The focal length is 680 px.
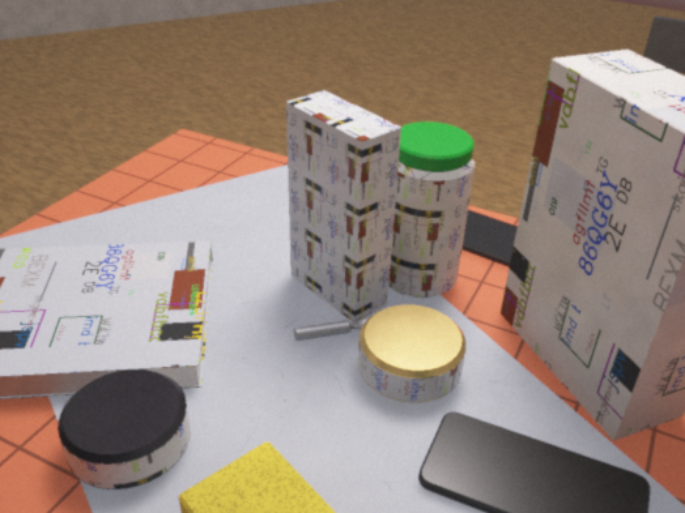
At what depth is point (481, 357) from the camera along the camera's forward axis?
22.52 inches

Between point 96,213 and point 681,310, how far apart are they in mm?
581

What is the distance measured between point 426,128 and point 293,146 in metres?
0.117

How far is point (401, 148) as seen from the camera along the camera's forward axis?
0.560 metres

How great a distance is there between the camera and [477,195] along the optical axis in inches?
91.33

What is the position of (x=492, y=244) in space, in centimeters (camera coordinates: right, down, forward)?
(15.4, -1.2, 69.9)

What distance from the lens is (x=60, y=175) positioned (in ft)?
7.738

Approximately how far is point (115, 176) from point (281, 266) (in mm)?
272

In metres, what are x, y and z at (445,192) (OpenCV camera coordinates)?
(0.085, -0.053, 0.564)

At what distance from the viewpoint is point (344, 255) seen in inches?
22.61

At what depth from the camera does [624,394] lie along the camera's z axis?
0.482m

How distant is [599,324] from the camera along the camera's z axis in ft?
1.615

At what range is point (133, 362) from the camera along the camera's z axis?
525 mm

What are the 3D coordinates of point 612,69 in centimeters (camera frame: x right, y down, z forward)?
(18.6, -12.9, 46.9)

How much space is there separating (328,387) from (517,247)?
0.196 metres

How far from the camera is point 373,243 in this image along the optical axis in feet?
1.859
